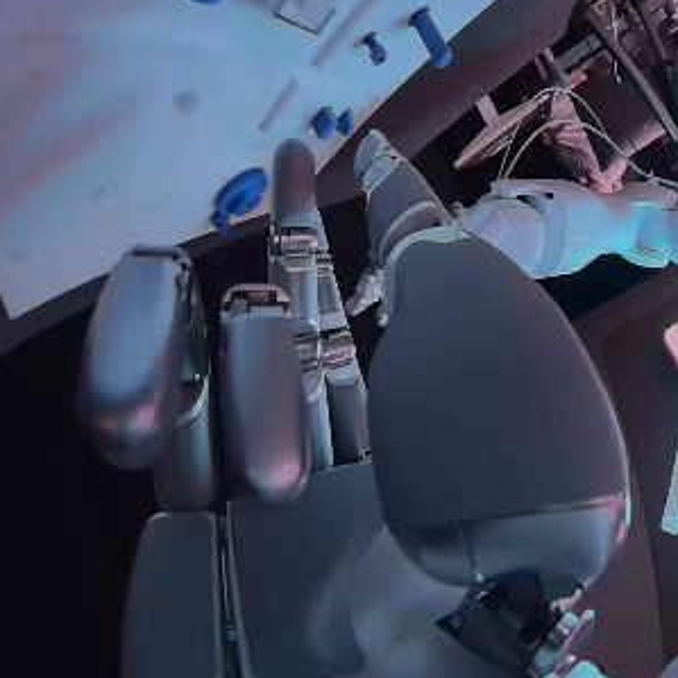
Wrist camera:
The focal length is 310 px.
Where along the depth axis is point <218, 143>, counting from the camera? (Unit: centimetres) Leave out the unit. 22.3
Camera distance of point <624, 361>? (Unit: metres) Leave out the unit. 1.927
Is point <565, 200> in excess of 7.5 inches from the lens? Yes
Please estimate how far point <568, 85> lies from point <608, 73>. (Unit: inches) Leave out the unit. 12.0
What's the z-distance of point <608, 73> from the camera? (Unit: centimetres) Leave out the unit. 81.4
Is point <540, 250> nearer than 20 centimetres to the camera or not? No
